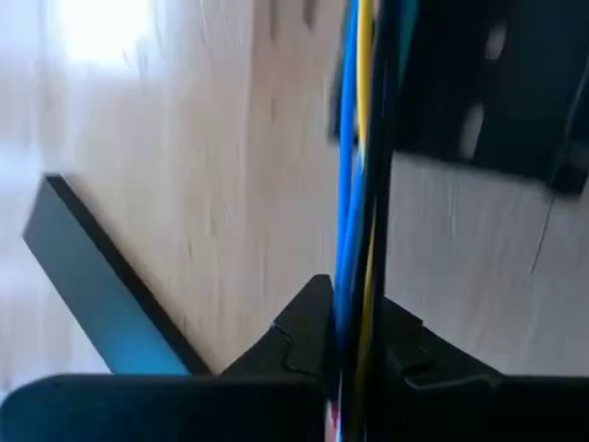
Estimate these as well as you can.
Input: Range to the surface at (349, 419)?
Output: That's 76 mm.
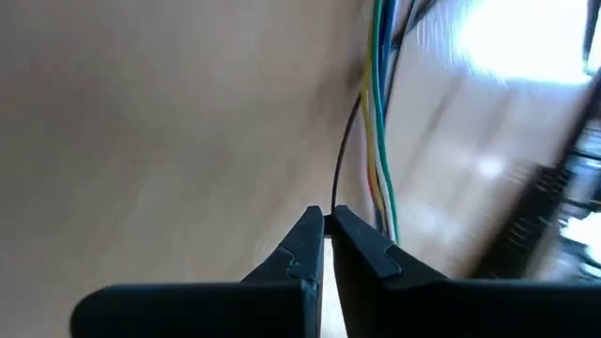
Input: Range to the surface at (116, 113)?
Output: That's 78 mm.
